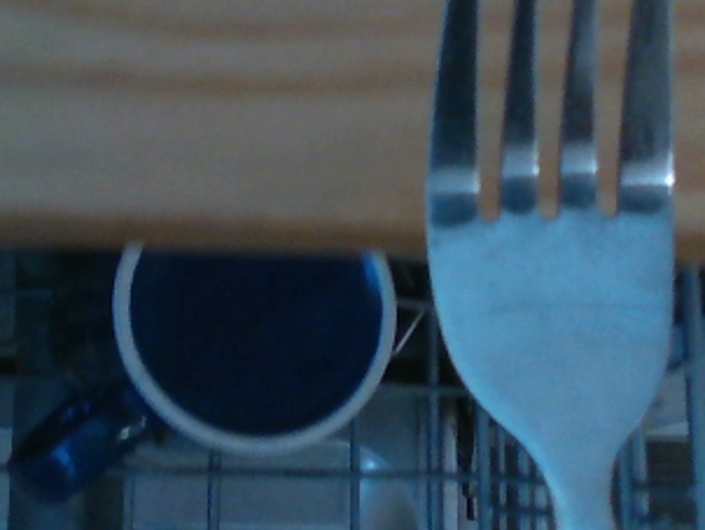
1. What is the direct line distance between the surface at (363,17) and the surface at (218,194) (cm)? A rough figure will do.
about 4 cm
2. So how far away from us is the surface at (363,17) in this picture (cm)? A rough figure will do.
about 24 cm
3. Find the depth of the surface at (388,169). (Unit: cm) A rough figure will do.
about 24 cm
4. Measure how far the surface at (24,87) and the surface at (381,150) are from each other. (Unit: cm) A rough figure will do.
about 6 cm
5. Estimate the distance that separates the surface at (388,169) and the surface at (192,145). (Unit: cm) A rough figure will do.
about 3 cm
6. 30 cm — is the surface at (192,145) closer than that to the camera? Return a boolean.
true
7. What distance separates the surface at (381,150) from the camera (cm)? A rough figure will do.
about 24 cm
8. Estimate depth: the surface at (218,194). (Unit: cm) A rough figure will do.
about 23 cm
